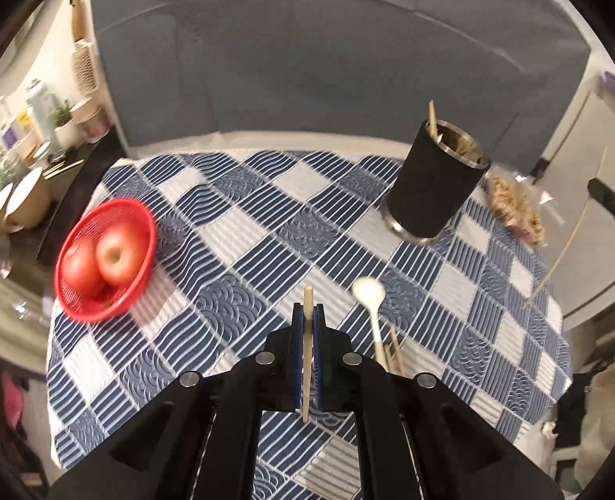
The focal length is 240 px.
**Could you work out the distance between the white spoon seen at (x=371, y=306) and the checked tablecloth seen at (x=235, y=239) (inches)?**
8

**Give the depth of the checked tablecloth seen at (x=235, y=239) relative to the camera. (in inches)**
13

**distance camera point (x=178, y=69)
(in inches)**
12

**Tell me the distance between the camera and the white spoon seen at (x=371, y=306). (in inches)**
11

